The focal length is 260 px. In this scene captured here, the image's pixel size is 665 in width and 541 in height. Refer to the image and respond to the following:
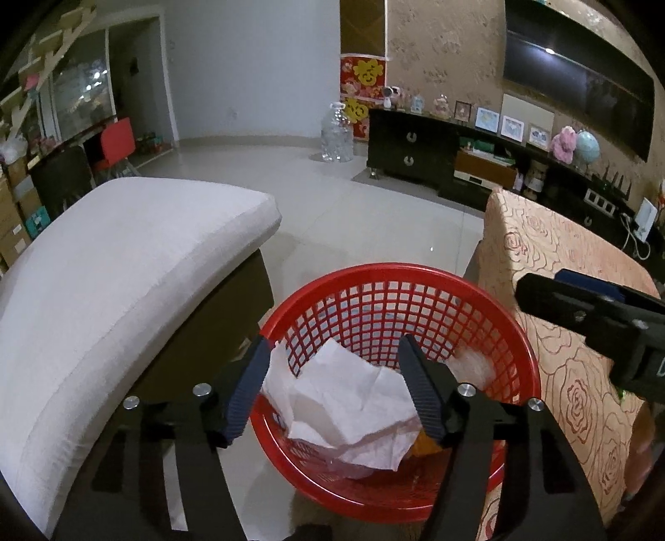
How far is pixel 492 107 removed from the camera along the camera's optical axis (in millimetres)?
1138

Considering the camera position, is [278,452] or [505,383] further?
[505,383]

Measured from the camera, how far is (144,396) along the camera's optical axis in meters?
0.285

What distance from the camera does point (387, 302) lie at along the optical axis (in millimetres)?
250

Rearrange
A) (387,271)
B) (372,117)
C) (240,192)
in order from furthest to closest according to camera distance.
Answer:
(372,117) > (240,192) > (387,271)

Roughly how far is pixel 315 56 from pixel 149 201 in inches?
71.64

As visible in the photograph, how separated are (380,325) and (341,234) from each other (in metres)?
0.828

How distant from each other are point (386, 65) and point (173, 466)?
2194mm

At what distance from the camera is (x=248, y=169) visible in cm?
168.3

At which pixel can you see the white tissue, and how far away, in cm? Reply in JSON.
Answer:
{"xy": [345, 412], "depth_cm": 17.1}

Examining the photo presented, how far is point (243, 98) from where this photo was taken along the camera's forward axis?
1.908m

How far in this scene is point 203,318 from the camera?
1.269ft

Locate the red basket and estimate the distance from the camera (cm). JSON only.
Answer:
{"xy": [416, 283], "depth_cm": 23.6}

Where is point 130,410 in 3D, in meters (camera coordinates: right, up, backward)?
(-0.062, -0.041, -0.052)

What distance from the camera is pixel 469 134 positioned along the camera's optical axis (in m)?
1.044

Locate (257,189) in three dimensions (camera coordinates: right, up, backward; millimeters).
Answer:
(-450, 524, -1425)

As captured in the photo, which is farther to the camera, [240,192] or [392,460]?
[240,192]

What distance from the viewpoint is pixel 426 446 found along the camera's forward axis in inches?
7.27

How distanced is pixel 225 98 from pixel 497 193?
2631 millimetres
